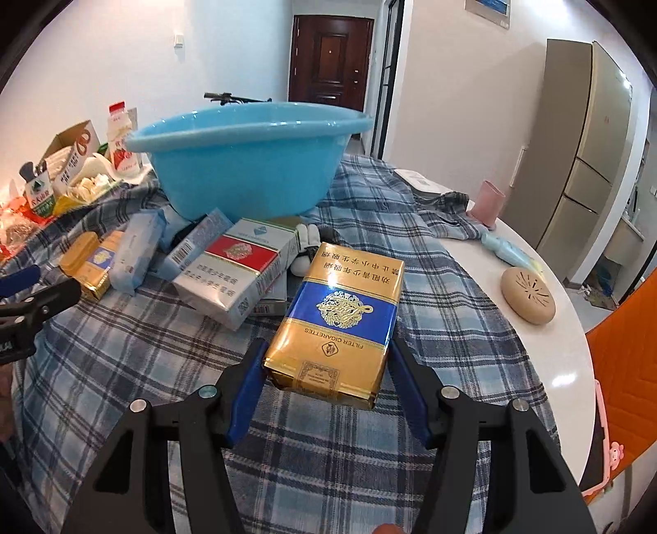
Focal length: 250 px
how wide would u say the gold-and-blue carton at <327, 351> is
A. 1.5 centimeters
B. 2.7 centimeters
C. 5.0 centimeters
C
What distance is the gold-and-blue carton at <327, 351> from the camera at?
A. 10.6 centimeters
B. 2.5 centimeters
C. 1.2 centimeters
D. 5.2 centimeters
A
